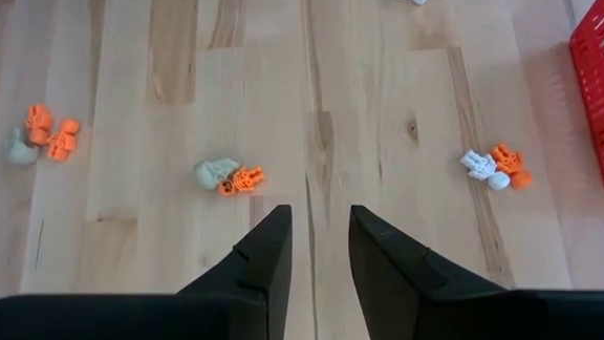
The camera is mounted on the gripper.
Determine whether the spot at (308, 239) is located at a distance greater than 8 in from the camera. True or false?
True.
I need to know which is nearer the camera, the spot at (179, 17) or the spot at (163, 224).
spot at (163, 224)
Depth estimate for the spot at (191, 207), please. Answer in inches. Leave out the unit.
10.2
